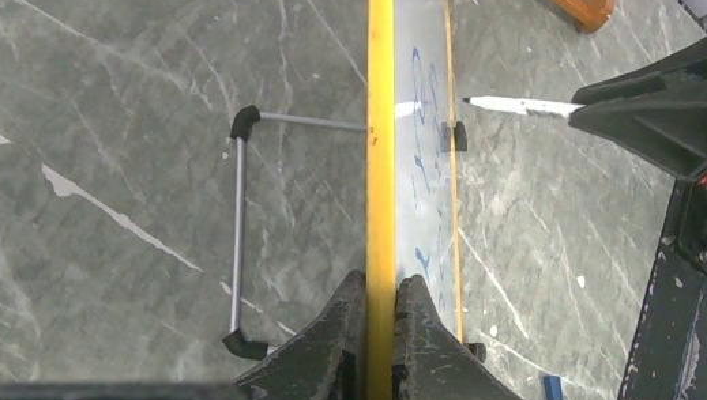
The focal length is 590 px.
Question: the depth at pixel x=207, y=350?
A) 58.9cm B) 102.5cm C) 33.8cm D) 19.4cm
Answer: C

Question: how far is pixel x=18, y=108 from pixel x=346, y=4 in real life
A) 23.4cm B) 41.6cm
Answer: A

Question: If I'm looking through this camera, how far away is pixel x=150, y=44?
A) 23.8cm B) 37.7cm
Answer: B

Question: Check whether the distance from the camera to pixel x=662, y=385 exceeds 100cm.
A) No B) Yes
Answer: A

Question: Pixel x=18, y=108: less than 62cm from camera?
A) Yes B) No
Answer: A

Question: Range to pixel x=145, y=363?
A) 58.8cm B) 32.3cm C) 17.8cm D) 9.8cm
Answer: B

